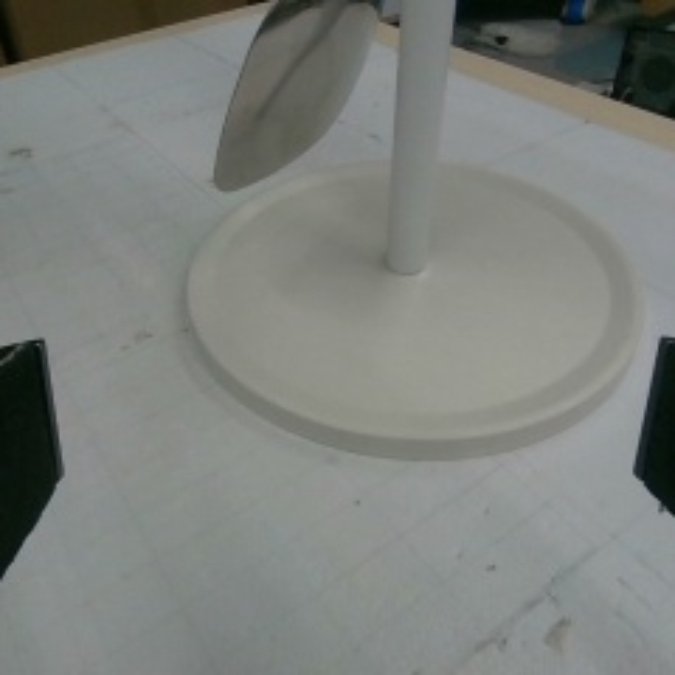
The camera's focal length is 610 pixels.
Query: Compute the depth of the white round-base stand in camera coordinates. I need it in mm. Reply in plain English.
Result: Somewhere near 267 mm.
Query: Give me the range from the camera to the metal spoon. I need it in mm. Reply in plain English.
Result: Approximately 220 mm.
